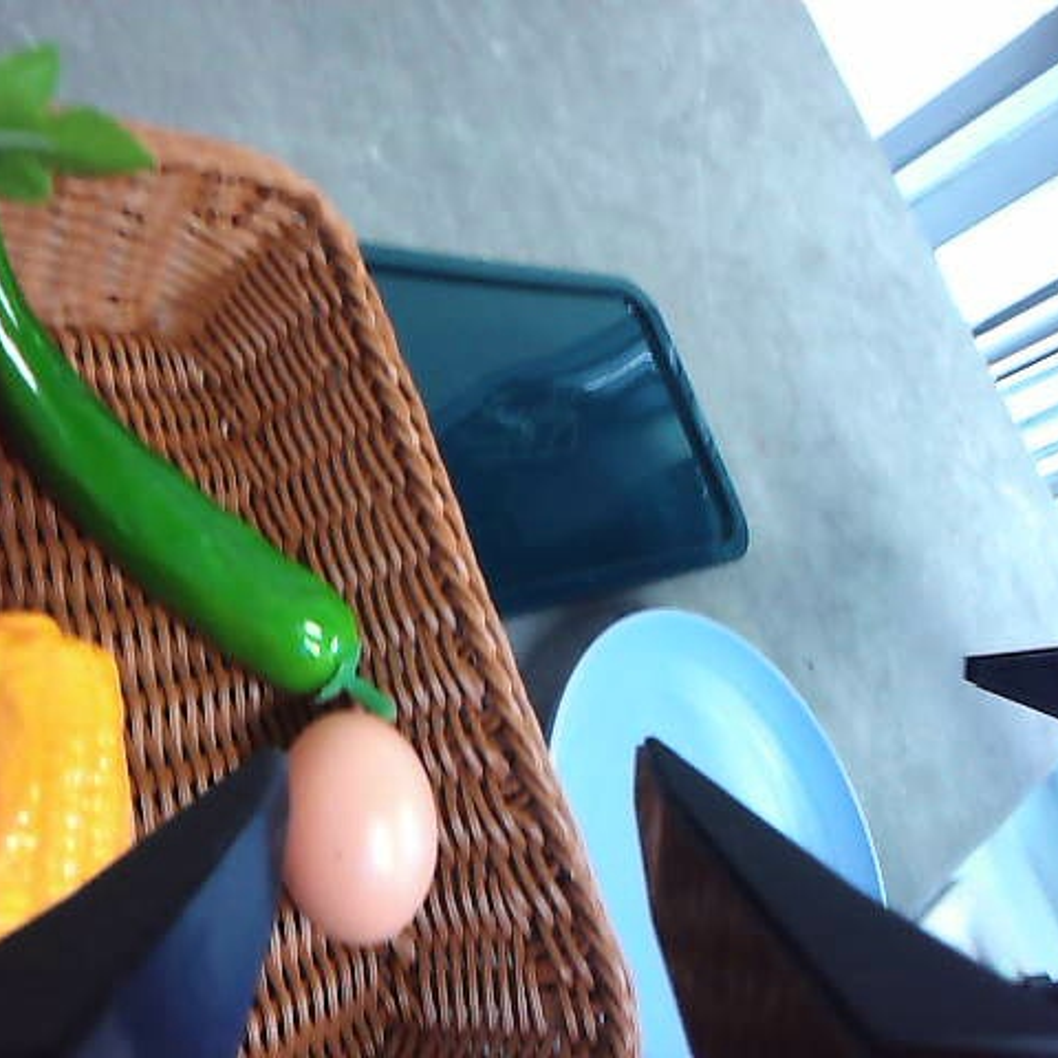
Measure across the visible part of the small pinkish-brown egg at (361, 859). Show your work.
True span ≈ 5.8 cm
Edge pixels: (357, 946), (368, 715)
Apparent span = √((368 - 357)² + (946 - 715)²) = 231 px
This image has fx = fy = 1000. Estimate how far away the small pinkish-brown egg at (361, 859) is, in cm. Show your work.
Depth = focal length × true span / apparent span = 1000 × 5.8 / 231 = 25.1 cm
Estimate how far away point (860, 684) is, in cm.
55.4
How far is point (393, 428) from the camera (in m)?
0.30
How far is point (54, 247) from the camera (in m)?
0.28
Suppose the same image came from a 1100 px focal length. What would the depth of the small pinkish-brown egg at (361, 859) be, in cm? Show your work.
Depth = focal length × true span / apparent span = 1100 × 5.8 / 231 = 27.6 cm
